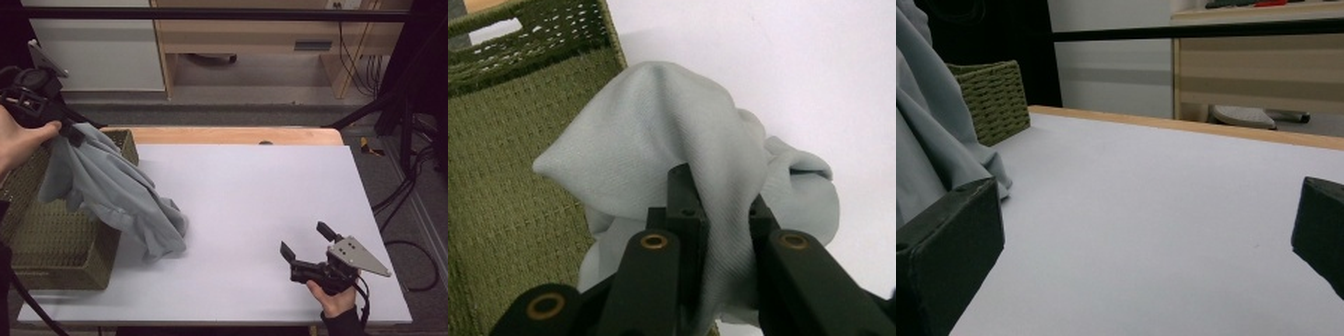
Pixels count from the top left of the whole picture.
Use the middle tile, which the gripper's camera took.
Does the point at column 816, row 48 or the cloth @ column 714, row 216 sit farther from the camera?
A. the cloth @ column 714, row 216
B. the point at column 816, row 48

B

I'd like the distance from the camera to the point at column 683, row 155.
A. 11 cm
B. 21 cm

A

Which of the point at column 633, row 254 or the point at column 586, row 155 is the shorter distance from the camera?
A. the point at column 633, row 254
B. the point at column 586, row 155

A

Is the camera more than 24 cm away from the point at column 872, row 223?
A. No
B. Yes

B

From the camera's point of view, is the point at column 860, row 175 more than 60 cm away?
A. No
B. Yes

A

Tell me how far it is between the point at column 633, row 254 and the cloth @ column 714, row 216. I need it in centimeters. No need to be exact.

3 cm

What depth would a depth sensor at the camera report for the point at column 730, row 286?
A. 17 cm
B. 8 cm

B

